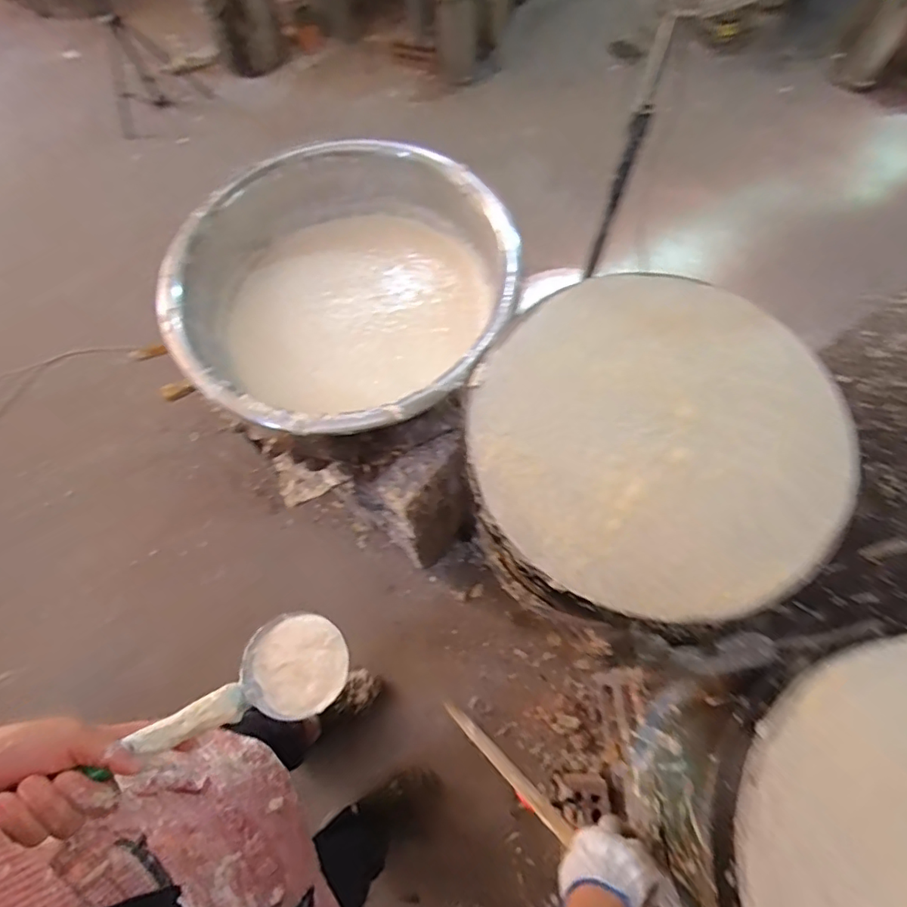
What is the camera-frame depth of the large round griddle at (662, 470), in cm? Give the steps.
Edge pixels: (466, 449), (860, 449)
Physical span across the line of sight ~ 39.2 cm
Span in pixels = 860 - 466 = 394 px
Focal length ~ 530 px
Depth = focal length * physical span / span in pixels = 530 * 39.2 / 394 = 52.7 cm
